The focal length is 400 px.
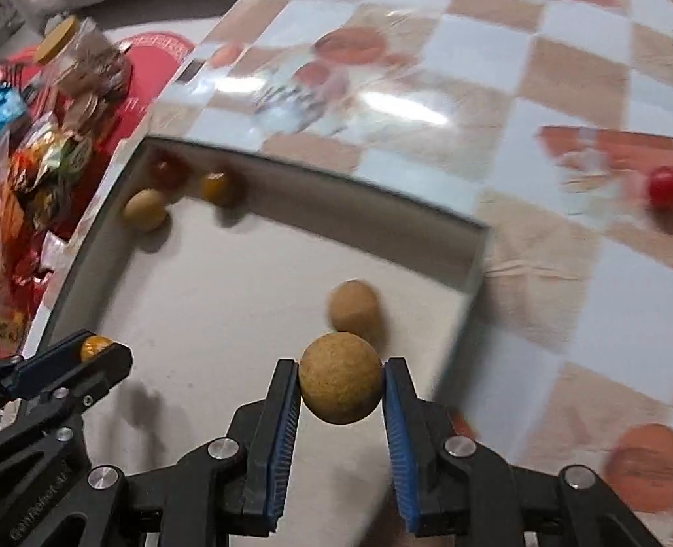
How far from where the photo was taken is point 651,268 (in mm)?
151

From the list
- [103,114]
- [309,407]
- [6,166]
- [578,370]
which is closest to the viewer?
[309,407]

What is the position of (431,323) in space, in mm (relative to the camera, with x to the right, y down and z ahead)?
(42, 22, 174)

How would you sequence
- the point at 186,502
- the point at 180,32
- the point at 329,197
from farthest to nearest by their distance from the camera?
the point at 180,32, the point at 329,197, the point at 186,502

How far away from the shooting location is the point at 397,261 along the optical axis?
18.6cm

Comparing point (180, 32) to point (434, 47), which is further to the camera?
point (180, 32)

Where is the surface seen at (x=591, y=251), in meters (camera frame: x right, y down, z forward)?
(0.120, -0.010, 0.163)

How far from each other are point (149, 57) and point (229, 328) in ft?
2.337

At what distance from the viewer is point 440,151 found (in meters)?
0.199

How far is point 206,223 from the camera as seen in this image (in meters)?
0.224

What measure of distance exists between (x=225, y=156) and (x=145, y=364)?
123 millimetres

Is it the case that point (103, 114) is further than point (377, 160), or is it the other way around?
point (103, 114)

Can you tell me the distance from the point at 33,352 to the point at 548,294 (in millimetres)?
348

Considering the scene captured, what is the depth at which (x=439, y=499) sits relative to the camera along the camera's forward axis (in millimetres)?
65

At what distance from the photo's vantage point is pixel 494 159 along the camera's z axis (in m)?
0.189

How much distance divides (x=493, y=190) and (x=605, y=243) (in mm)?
62

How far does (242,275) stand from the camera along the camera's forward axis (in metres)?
0.206

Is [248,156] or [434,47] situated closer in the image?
[248,156]

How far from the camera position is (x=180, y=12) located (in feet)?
4.172

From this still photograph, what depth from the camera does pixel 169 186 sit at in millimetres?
235

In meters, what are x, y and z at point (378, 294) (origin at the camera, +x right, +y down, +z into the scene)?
(0.018, 0.009, 0.169)

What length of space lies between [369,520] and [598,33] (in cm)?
31.7

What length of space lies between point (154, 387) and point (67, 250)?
15.1cm
